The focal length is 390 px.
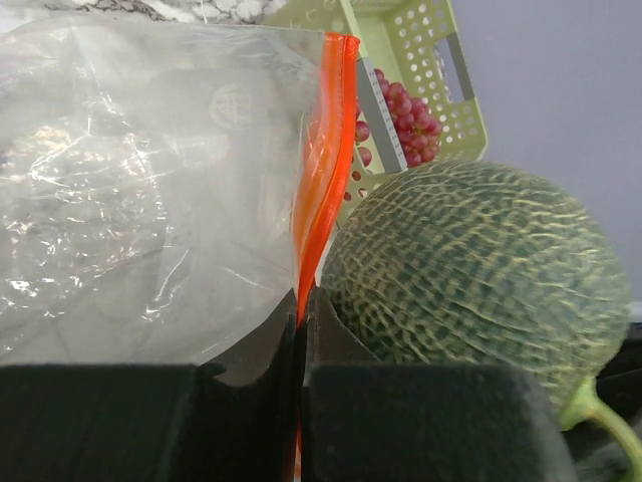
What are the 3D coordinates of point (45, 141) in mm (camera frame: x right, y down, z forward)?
(-123, -46, 172)

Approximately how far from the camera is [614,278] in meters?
0.120

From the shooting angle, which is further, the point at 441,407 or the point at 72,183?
the point at 72,183

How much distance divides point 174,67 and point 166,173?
6.9cm

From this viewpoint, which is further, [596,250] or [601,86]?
[601,86]

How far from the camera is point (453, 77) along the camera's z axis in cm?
49.1

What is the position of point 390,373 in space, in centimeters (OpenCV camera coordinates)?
(0.6, 1.1, 3.3)

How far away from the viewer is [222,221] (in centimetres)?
24.3

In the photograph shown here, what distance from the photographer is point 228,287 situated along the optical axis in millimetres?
240

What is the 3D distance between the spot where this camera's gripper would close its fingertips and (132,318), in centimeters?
9.9

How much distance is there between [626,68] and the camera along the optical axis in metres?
0.607

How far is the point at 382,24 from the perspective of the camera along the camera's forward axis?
0.490 meters

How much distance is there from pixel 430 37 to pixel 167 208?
41.8cm

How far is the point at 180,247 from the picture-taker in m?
0.218

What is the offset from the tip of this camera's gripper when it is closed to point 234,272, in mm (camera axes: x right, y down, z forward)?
(-49, -2, 95)

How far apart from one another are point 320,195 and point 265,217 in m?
0.152

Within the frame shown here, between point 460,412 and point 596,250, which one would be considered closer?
point 460,412

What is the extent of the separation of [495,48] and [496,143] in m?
0.164

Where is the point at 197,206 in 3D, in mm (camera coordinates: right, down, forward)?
(-75, -23, 231)

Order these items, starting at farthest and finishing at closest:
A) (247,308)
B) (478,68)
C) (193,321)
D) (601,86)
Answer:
(478,68)
(601,86)
(247,308)
(193,321)

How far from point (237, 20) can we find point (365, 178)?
148mm

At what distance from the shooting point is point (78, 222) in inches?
7.00

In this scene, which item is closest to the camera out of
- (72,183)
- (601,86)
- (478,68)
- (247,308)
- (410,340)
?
(410,340)

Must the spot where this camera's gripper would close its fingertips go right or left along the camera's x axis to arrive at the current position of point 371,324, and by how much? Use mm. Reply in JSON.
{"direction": "right", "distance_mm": 22}

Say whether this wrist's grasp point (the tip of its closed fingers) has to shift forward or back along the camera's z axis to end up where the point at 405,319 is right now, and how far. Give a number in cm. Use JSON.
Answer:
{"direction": "back", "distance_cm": 3.1}

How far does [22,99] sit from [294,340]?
0.165 m

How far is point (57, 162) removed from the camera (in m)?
0.174
